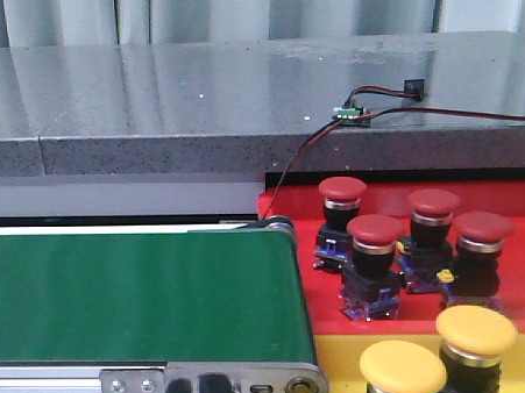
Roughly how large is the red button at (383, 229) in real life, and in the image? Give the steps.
Real span ≈ 3.7 cm
Edges: (347, 229), (404, 229)
Span in the image = 404 − 347 = 57 px
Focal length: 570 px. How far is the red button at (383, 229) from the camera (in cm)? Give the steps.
Distance = focal length × real span ÷ span in the image = 570 × 3.7 ÷ 57 = 37.0 cm
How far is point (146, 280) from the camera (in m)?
0.363
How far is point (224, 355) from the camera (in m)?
0.293
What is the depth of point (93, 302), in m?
0.343
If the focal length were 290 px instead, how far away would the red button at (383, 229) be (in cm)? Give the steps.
Distance = focal length × real span ÷ span in the image = 290 × 3.7 ÷ 57 = 18.8 cm
